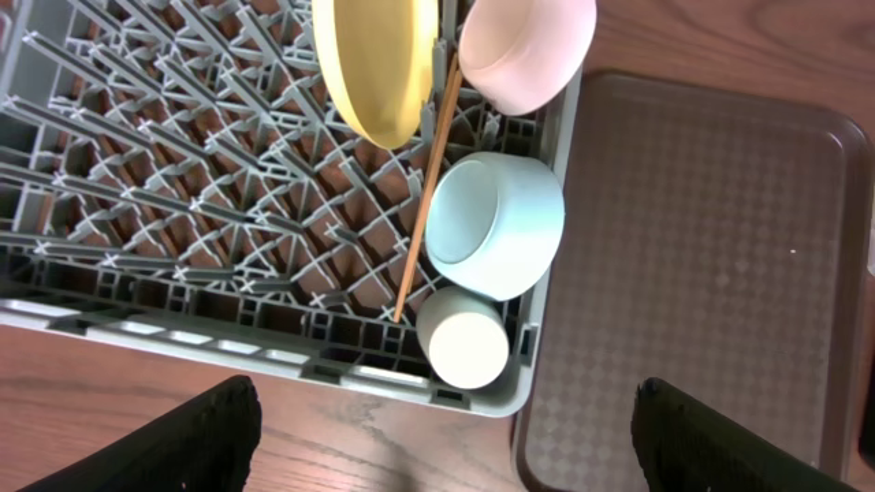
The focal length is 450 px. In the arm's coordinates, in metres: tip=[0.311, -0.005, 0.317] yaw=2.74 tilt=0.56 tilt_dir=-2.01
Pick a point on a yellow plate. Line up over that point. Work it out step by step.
Yellow plate: at (376, 62)
Where the gripper would land: (431, 326)
Gap right in the image ≈ -0.047 m
Gap up in the image ≈ 0.207 m
Image right, in the arm's axes = (cos(yaw), sin(yaw)) = (cos(2.74), sin(2.74)) = (-0.920, 0.391)
Image up, in the arm's axes = (-sin(yaw), cos(yaw)) = (-0.391, -0.920)
Move = gap right × image right + gap up × image up = -0.047 × (-0.920, 0.391) + 0.207 × (-0.391, -0.920) = (-0.038, -0.209) m
New position = tip + move = (0.311, -0.005) + (-0.038, -0.209) = (0.273, -0.214) m
Distance to move = √((-0.038)² + (-0.209)²) = 0.212 m
Lined up already (within 0.02 m)? 0.212 ≥ 0.02, so no
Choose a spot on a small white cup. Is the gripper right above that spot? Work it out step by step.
Small white cup: at (465, 346)
Where the gripper would land: (431, 326)
Gap right in the image ≈ 0.024 m
Gap up in the image ≈ -0.014 m
Image right, in the arm's axes = (cos(yaw), sin(yaw)) = (cos(2.74), sin(2.74)) = (-0.920, 0.391)
Image up, in the arm's axes = (-sin(yaw), cos(yaw)) = (-0.391, -0.920)
Move = gap right × image right + gap up × image up = 0.024 × (-0.920, 0.391) + (-0.014) × (-0.391, -0.920) = (-0.017, 0.022) m
New position = tip + move = (0.311, -0.005) + (-0.017, 0.022) = (0.294, 0.017) m
Distance to move = √((-0.017)² + 0.022²) = 0.028 m
Lined up (within 0.02 m)? 0.028 ≥ 0.02, so no
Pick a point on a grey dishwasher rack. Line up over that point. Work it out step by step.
Grey dishwasher rack: at (163, 205)
Where the gripper would land: (431, 326)
Gap right in the image ≈ -0.249 m
Gap up in the image ≈ 0.101 m
Image right, in the arm's axes = (cos(yaw), sin(yaw)) = (cos(2.74), sin(2.74)) = (-0.920, 0.391)
Image up, in the arm's axes = (-sin(yaw), cos(yaw)) = (-0.391, -0.920)
Move = gap right × image right + gap up × image up = -0.249 × (-0.920, 0.391) + 0.101 × (-0.391, -0.920) = (0.190, -0.190) m
New position = tip + move = (0.311, -0.005) + (0.190, -0.190) = (0.501, -0.195) m
Distance to move = √(0.190² + (-0.190)²) = 0.269 m
Lined up already (within 0.02 m)? 0.269 ≥ 0.02, so no
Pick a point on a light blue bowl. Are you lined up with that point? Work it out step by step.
Light blue bowl: at (495, 224)
Where the gripper would land: (431, 326)
Gap right in the image ≈ 0.043 m
Gap up in the image ≈ 0.071 m
Image right, in the arm's axes = (cos(yaw), sin(yaw)) = (cos(2.74), sin(2.74)) = (-0.920, 0.391)
Image up, in the arm's axes = (-sin(yaw), cos(yaw)) = (-0.391, -0.920)
Move = gap right × image right + gap up × image up = 0.043 × (-0.920, 0.391) + 0.071 × (-0.391, -0.920) = (-0.067, -0.049) m
New position = tip + move = (0.311, -0.005) + (-0.067, -0.049) = (0.244, -0.054) m
Distance to move = √((-0.067)² + (-0.049)²) = 0.083 m
Lined up (within 0.02 m)? 0.083 ≥ 0.02, so no
